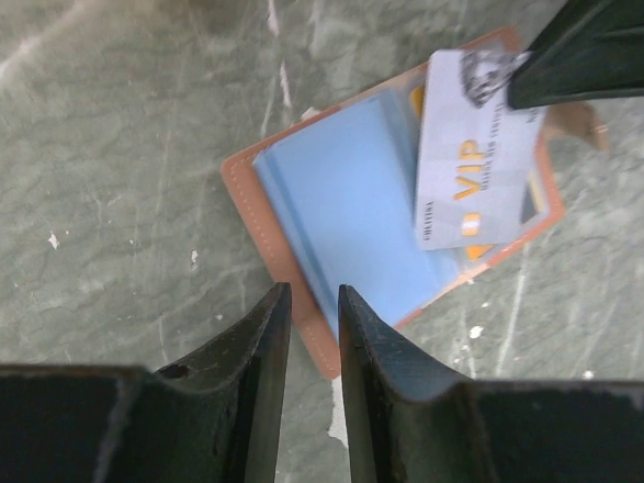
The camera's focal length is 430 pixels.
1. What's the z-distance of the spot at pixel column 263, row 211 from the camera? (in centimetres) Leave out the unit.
17.3
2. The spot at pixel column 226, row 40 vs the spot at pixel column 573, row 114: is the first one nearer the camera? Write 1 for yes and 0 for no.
1
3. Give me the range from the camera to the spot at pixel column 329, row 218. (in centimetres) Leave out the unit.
17.7
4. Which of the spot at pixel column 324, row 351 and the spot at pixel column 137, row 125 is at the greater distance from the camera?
spot at pixel column 324, row 351
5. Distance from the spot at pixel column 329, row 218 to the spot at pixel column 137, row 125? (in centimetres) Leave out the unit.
8.0
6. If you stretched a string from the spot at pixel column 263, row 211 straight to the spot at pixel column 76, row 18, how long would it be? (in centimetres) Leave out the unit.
9.1
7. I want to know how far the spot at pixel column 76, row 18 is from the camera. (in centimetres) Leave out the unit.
13.9
